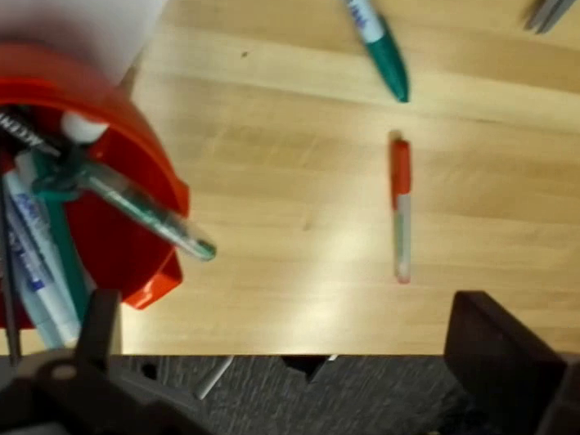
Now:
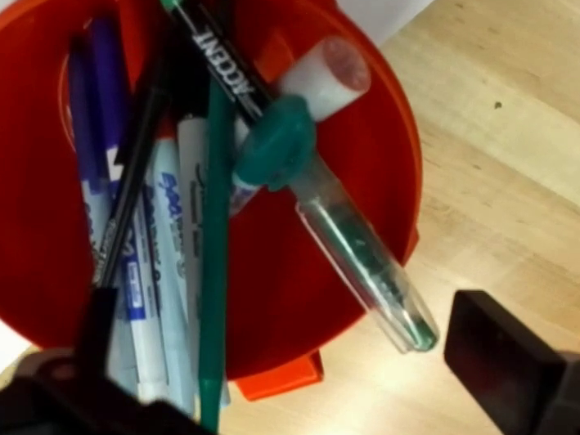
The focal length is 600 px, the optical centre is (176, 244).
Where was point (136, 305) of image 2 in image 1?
[36, 280]
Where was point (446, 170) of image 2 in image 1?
[230, 105]
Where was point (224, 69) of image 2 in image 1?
[20, 133]
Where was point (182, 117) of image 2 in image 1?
[15, 154]
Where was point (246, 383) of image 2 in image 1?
[131, 299]
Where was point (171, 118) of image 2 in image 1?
[8, 156]
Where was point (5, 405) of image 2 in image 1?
on the gripper
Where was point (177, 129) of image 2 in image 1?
[15, 162]
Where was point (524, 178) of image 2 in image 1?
[288, 93]
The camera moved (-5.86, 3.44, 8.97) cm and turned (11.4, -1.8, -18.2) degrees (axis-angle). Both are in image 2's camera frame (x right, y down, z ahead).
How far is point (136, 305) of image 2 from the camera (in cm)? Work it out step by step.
Same point in image 1: (36, 280)
Lens distortion: small
Corrected for the turn = (36, 280) rotated by (-11.4, 1.8, 18.2) degrees = (29, 356)
Shift in x = 29 - 136 = -107 px
Pixels from centre = 29 - 176 = -147 px
Depth = (focal length · move right - pixels from centre · move ahead) / shift = (600 · (-5.86) - (-147) · 8.97) / (-107) = (-3516 - (-1318.59)) / (-107) = -2197.41 / (-107) = 20.5 cm
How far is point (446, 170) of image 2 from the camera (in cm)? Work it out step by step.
Same point in image 1: (230, 105)
Lens distortion: small
Corrected for the turn = (230, 105) rotated by (-11.4, 1.8, 18.2) degrees = (269, 251)
Shift in x = 269 - 446 = -177 px
Pixels from centre = 269 - 176 = 93 px
Depth = (focal length · move right - pixels from centre · move ahead) / shift = (600 · (-5.86) - 93 · 8.97) / (-177) = (-3516 - 834.21) / (-177) = -4350.21 / (-177) = 24.6 cm
